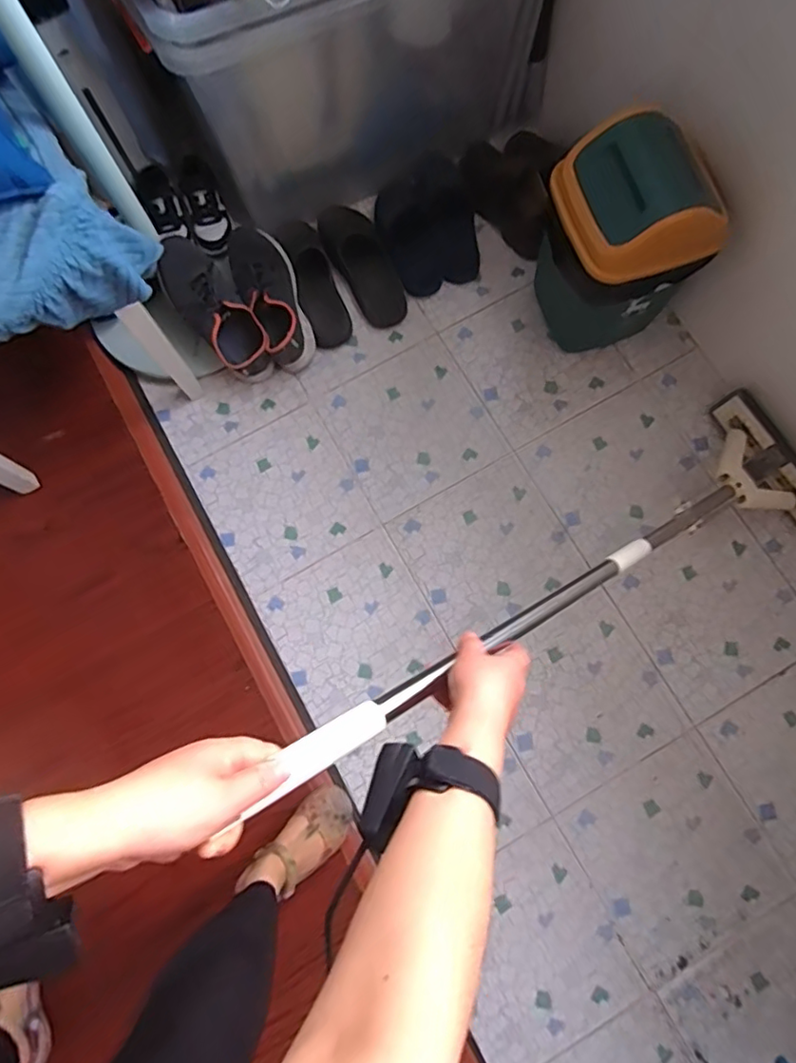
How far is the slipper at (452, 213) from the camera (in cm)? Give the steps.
Opposite edges: (440, 155), (456, 285)
Physical size parallel to the image plane ~ 28.1 cm
Size in pixels = sqrt((456 - 440)**2 + (285 - 155)**2) = 131 px
Focal length ~ 570 px
Distance from the camera = focal length * physical size / size in pixels = 570 * 28.1 / 131 = 122.3 cm
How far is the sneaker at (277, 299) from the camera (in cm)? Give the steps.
Opposite edges: (249, 228), (294, 373)
Physical size parallel to the image plane ~ 30.7 cm
Size in pixels = sqrt((294 - 249)**2 + (373 - 228)**2) = 152 px
Distance from the camera = focal length * physical size / size in pixels = 570 * 30.7 / 152 = 115.1 cm
